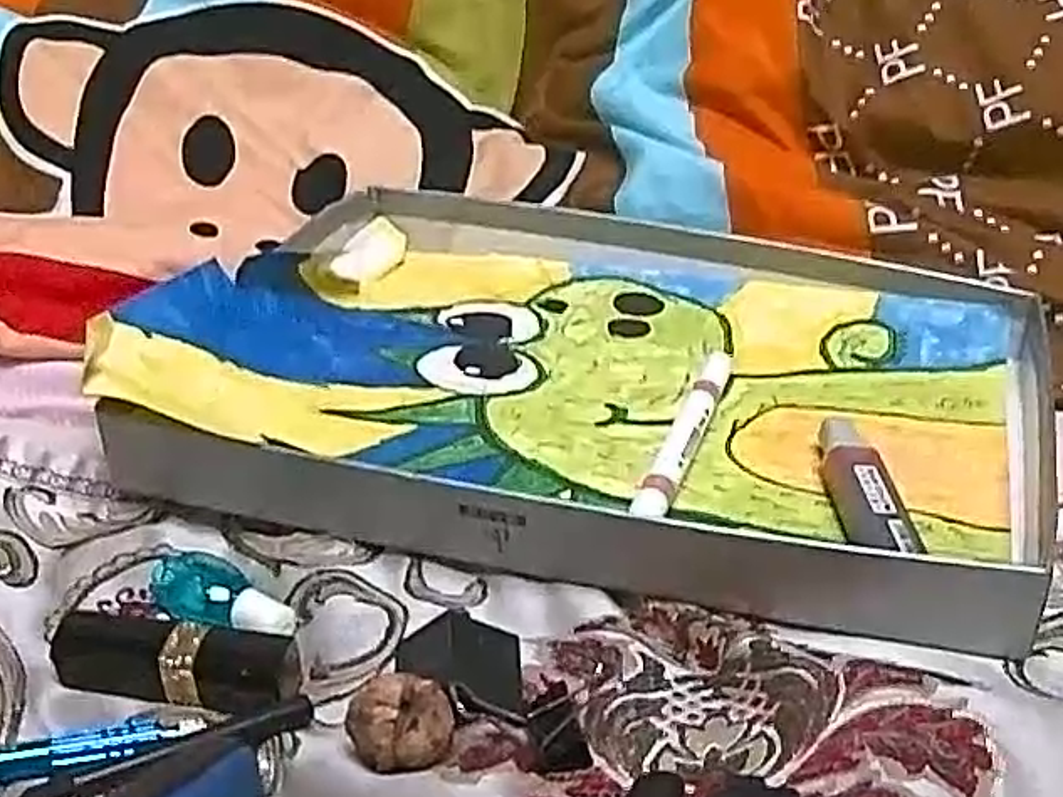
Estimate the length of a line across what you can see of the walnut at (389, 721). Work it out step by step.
Real size: about 3.2 cm
Endpoints: (346, 721), (455, 721)
Apparent size = 455 - 346 = 109 px
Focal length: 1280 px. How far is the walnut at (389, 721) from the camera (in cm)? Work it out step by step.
Depth = focal length * real size / apparent size = 1280 * 3.2 / 109 = 37.6 cm
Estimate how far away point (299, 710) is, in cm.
37.1
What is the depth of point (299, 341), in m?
0.565
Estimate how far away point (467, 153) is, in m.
0.734
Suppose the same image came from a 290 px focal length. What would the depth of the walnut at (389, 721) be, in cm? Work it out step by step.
Depth = focal length * real size / apparent size = 290 * 3.2 / 109 = 8.5 cm
